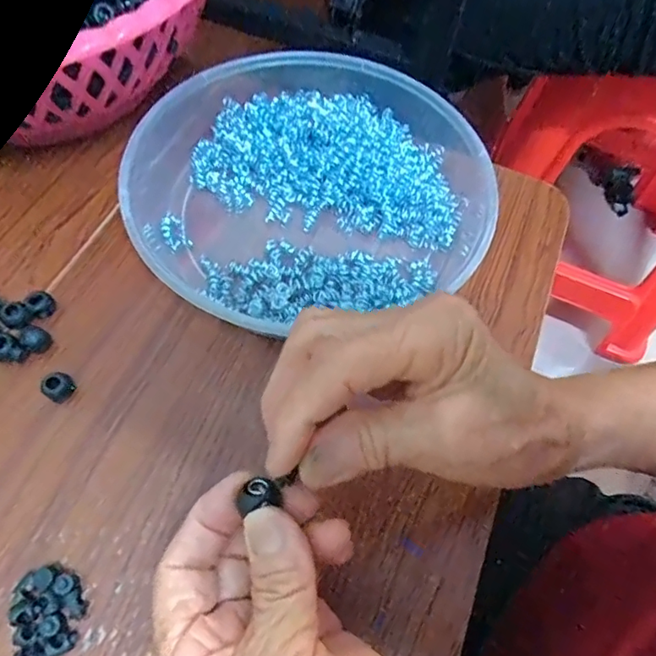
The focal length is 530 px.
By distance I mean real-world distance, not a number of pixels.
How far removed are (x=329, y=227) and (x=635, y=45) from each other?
46.2cm

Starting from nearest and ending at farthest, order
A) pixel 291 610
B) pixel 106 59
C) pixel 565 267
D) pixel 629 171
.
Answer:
1. pixel 291 610
2. pixel 106 59
3. pixel 565 267
4. pixel 629 171

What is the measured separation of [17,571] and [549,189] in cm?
40.5

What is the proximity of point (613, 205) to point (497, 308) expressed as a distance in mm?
986

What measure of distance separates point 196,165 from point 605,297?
72.7cm

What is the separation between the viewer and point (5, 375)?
0.987 feet

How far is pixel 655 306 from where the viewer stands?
842 millimetres

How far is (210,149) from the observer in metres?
0.377

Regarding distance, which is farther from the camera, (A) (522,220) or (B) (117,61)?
(A) (522,220)

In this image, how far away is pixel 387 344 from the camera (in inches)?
6.85

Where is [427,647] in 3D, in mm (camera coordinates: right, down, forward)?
(46, 149, 248)

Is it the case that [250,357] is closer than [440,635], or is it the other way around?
[440,635]

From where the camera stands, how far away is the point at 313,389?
0.179 meters

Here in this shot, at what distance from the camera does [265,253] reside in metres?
0.341

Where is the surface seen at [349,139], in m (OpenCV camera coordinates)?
(0.014, -0.126, 0.354)

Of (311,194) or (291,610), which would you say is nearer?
(291,610)

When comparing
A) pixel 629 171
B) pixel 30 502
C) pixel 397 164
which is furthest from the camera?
pixel 629 171

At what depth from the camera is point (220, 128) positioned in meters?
0.381

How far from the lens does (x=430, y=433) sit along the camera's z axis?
0.584 ft

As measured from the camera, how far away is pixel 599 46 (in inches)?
23.45

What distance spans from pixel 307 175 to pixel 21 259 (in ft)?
0.640

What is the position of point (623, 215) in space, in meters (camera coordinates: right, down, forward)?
(0.641, -0.245, 1.154)

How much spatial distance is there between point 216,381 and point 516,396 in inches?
6.90
